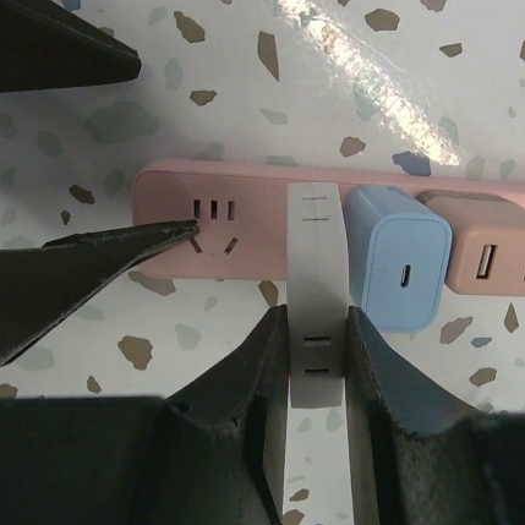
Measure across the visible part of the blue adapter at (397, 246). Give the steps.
Real size ≈ 5.1 cm
Opposite edges: (397, 189), (397, 332)
Size in pixels = 332 - 189 = 143 px
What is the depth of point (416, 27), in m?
0.195
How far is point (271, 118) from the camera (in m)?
0.199
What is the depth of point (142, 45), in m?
0.181
